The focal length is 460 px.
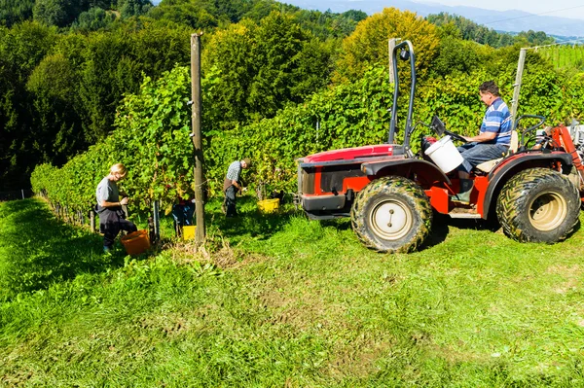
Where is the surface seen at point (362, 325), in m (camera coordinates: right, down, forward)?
(0.59, 1.10, 3.88)

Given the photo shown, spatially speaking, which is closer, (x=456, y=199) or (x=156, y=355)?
(x=156, y=355)

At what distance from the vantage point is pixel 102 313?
4.34m

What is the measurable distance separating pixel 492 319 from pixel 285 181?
7489 mm

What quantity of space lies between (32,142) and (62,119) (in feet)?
10.2

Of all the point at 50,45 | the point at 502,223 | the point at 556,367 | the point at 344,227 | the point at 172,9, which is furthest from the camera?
the point at 172,9

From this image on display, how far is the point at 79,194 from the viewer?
1391 cm

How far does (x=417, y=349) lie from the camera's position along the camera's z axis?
11.5 feet

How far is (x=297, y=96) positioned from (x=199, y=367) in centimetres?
3253

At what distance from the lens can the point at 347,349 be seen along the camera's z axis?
357 cm

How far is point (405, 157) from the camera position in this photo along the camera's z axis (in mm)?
5586

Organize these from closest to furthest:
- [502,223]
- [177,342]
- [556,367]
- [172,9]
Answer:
[556,367] → [177,342] → [502,223] → [172,9]

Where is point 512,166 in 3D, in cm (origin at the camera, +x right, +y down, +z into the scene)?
(245, -30, 518)

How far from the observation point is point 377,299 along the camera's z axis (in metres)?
4.31

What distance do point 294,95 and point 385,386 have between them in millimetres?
32126

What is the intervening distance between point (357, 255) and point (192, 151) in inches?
92.7

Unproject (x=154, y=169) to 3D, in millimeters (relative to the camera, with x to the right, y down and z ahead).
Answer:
(-1856, -328, 6266)

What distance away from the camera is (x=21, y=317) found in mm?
4344

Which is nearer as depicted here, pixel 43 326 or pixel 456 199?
pixel 43 326

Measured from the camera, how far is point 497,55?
1714 inches

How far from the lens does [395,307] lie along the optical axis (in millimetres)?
4117

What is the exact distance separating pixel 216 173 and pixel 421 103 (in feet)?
21.7
